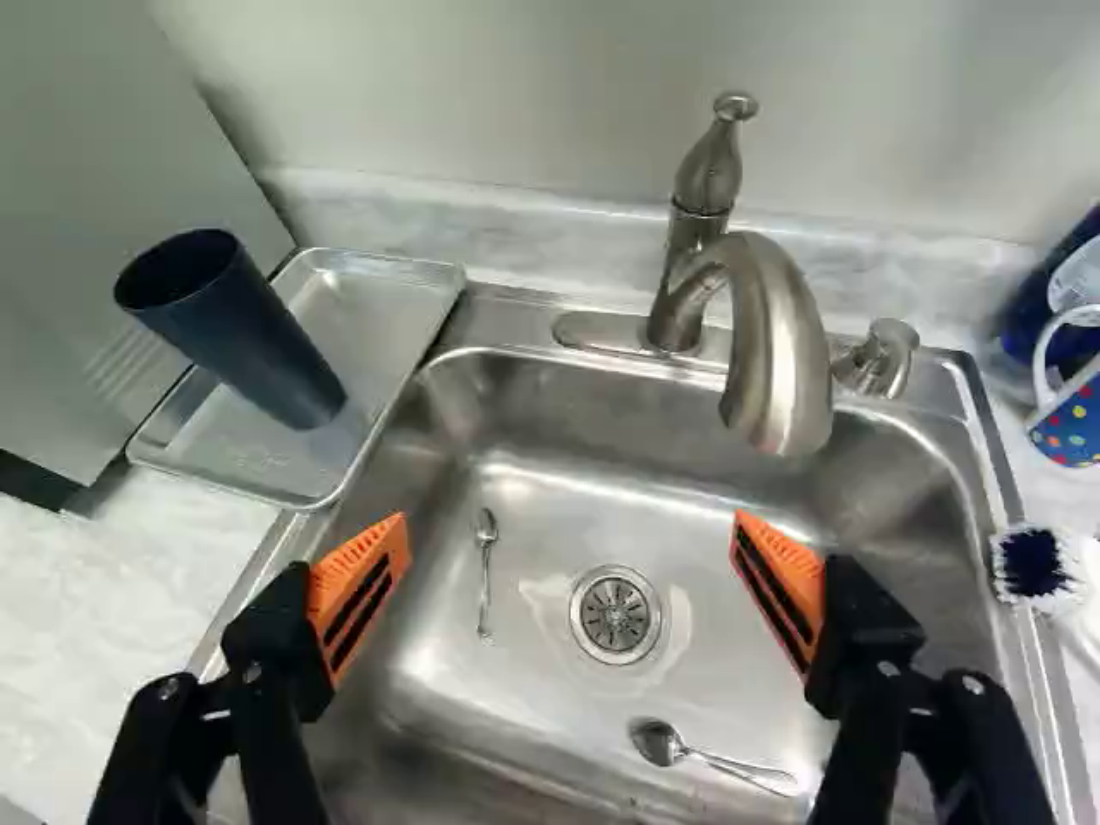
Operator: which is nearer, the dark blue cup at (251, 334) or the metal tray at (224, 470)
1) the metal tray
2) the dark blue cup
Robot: 2
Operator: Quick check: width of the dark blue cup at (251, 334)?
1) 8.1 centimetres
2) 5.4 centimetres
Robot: 1
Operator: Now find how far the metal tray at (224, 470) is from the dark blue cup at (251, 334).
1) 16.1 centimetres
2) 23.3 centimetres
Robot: 1
